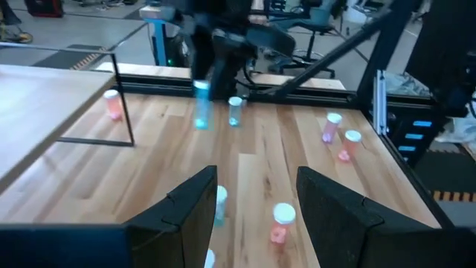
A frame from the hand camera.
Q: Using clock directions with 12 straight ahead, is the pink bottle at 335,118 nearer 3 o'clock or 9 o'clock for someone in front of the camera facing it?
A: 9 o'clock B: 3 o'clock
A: A
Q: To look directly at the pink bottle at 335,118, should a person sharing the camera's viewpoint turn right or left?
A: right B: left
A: A
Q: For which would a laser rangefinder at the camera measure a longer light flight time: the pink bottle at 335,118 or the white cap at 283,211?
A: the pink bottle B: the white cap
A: A
